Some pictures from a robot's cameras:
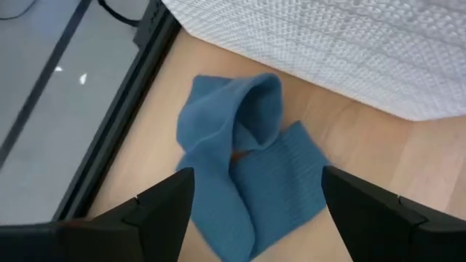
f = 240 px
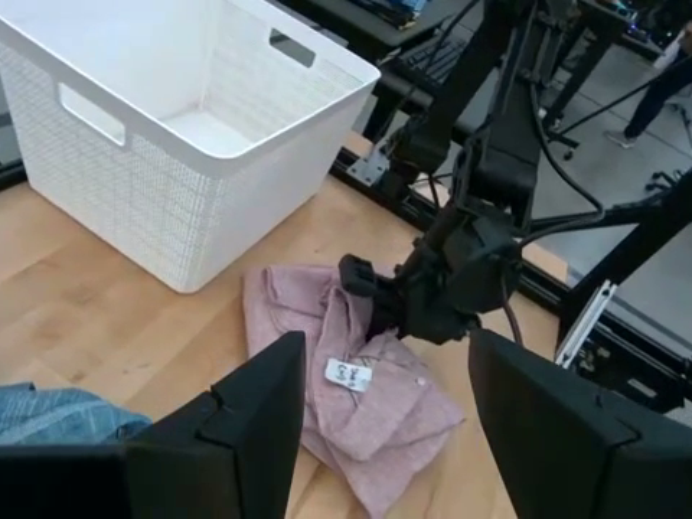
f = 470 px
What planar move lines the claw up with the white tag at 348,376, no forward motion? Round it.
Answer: The lateral and vertical move bringing the gripper in line with the white tag at 348,376 is 0 centimetres to the left and 23 centimetres down.
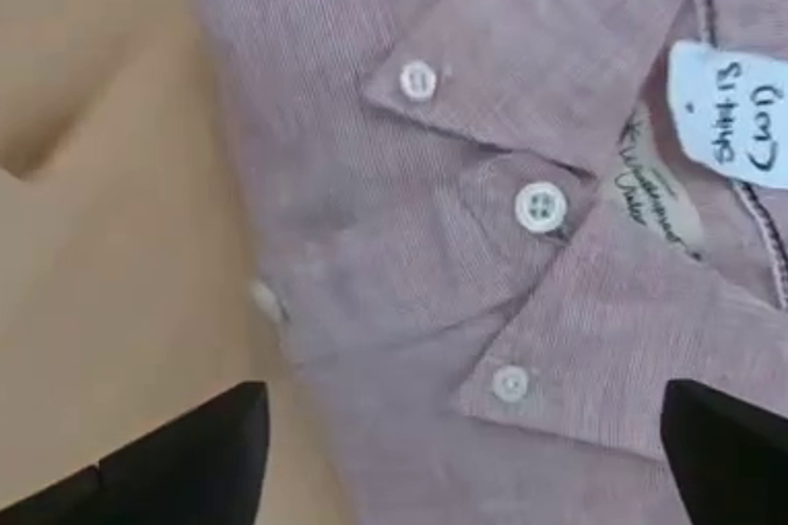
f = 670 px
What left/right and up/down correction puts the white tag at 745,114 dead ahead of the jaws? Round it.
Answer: Depth aside, aligning with the white tag at 745,114 needs a move of 8 centimetres to the right and 4 centimetres up.
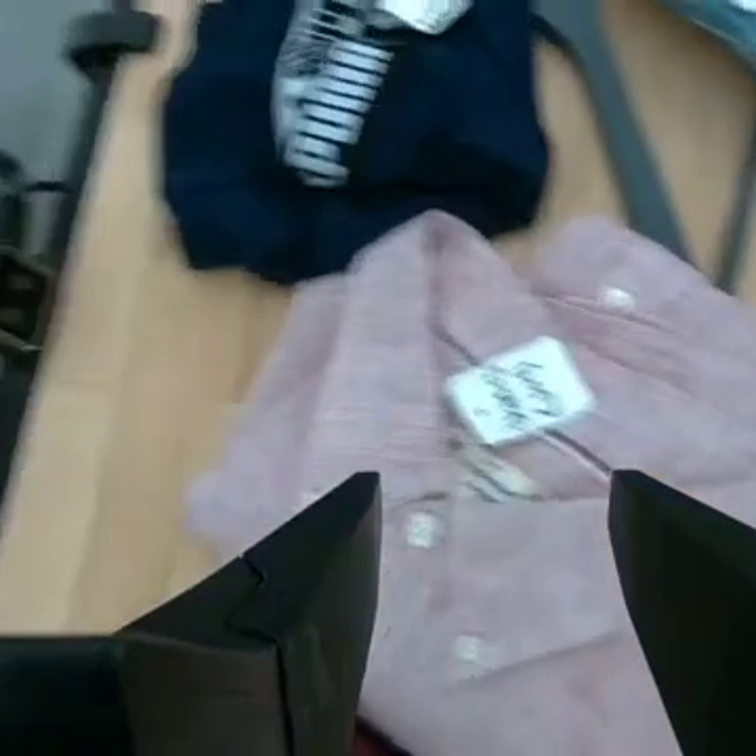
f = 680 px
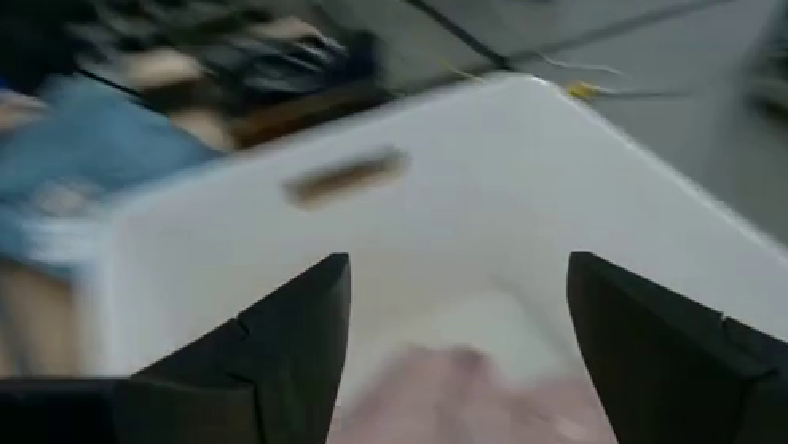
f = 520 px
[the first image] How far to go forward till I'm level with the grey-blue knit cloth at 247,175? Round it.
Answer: The forward offset of the grey-blue knit cloth at 247,175 from the gripper's fingertips along the approach axis is 9 centimetres.
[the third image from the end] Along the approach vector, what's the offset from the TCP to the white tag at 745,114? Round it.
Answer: Along where the gripper points, the separation between its tips and the white tag at 745,114 is 9 centimetres.
